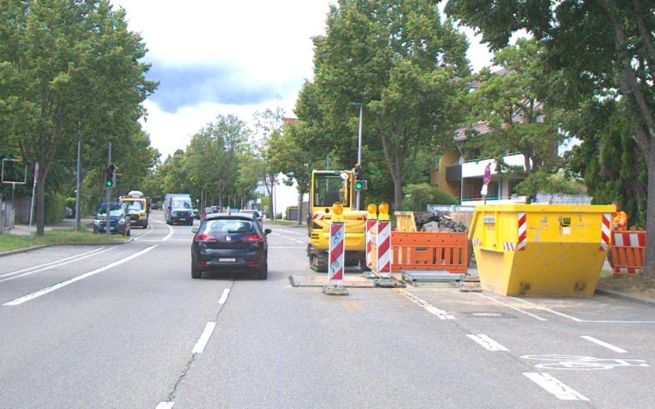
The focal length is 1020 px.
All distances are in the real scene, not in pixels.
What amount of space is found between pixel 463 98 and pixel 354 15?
6.58 m

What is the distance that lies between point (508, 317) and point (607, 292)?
5.42m

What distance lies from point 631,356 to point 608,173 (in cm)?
2078

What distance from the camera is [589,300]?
1852cm

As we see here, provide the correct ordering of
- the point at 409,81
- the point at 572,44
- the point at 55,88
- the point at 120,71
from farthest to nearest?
the point at 409,81 > the point at 120,71 > the point at 55,88 > the point at 572,44

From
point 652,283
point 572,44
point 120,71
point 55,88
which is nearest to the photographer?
point 652,283

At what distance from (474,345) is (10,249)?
81.4ft

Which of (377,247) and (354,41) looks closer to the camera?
(377,247)

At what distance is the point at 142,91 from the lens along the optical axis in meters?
41.4

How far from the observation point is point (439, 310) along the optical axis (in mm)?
16249

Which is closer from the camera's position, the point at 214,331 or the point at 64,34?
the point at 214,331

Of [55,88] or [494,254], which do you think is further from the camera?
[55,88]

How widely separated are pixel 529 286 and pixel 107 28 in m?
27.6

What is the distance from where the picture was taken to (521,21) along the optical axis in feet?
76.7

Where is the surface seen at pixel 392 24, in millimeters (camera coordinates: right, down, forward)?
(3130, -8285, 49643)

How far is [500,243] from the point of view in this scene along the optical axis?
1996 centimetres

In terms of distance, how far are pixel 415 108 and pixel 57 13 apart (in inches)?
720

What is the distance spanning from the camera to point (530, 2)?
22.8 m

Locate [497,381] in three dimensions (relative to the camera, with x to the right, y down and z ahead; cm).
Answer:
(156, 156, 950)

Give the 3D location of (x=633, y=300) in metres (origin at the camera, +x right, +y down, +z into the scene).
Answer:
(5.44, 1.62, 18.54)

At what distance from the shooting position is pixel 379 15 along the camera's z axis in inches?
2025

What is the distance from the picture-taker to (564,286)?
64.2ft

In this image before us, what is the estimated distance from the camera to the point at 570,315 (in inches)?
621
